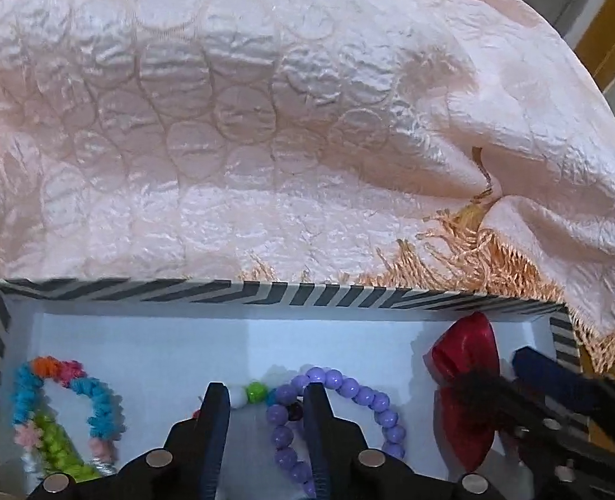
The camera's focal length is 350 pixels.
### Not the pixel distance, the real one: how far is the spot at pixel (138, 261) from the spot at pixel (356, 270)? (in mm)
118 millimetres

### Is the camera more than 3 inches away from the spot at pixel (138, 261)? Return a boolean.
True

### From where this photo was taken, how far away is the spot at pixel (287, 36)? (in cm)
12.1 centimetres

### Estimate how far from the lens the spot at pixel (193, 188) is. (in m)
0.186 metres

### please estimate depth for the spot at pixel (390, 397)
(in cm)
15.8 centimetres

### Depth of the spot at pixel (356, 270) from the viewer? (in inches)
7.6 inches

